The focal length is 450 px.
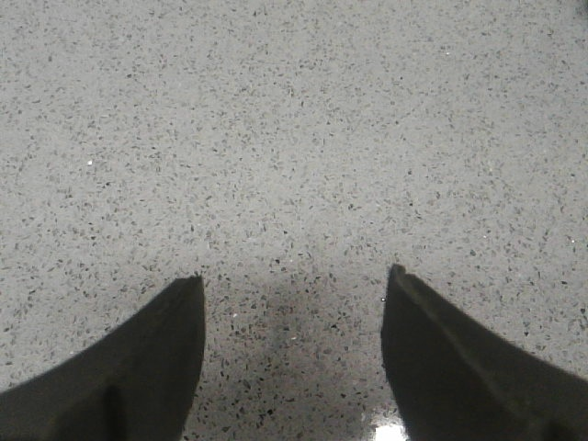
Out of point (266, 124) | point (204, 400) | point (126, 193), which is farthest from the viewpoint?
point (266, 124)

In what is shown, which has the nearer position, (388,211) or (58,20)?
(388,211)

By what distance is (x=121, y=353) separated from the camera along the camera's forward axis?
3.11 inches

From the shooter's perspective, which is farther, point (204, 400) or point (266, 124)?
point (266, 124)

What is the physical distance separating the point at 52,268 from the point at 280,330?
4.57 inches

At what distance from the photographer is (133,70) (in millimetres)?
271

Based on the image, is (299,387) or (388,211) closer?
(299,387)

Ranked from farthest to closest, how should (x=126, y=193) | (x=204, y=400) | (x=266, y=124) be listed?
1. (x=266, y=124)
2. (x=126, y=193)
3. (x=204, y=400)

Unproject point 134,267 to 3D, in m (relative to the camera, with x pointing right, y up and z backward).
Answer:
(-0.080, -0.034, -0.226)

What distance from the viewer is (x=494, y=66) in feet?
0.948

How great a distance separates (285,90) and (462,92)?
0.360 ft

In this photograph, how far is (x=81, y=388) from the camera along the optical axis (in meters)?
0.068

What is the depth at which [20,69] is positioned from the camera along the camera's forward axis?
266 mm

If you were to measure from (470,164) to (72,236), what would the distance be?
0.722 feet

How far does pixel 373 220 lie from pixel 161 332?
17.1 centimetres

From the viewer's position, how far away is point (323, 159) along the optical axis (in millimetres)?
256

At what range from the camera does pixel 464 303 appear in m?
0.230

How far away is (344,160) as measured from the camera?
25.7 centimetres

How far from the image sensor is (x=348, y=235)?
240mm

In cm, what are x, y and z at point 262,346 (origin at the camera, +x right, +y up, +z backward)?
(-1.6, -7.0, -21.6)

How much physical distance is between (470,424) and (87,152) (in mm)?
233

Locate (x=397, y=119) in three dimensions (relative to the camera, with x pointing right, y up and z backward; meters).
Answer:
(0.061, 0.048, -0.269)
